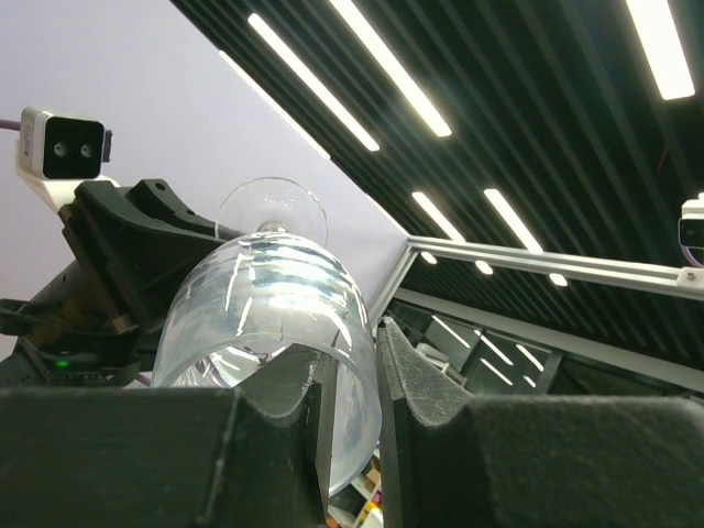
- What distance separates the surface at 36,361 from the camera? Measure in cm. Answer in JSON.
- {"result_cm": 32.0}
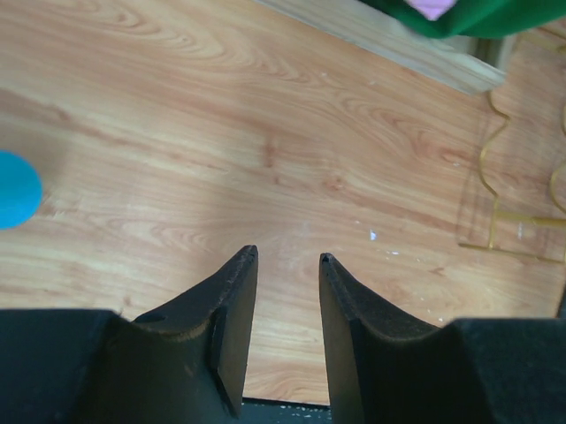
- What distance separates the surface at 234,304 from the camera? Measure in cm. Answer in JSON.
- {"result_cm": 9.0}
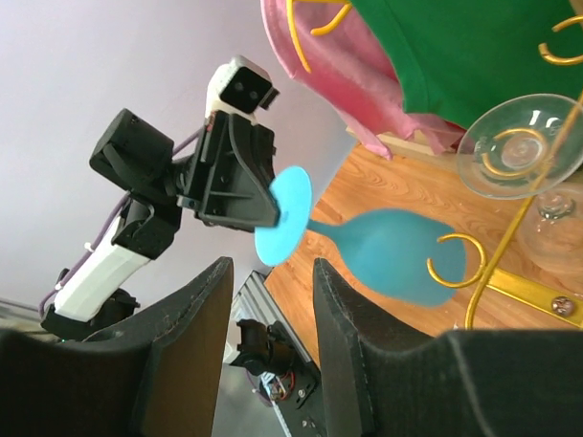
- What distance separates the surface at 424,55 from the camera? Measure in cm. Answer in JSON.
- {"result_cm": 35.7}
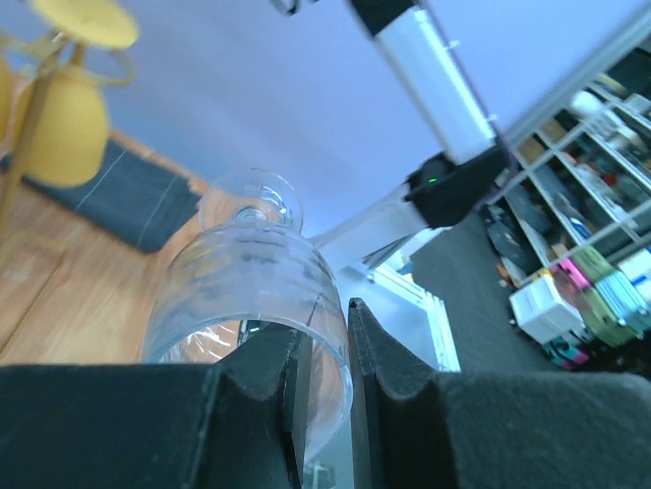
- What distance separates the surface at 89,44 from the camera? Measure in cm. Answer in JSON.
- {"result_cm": 30.7}
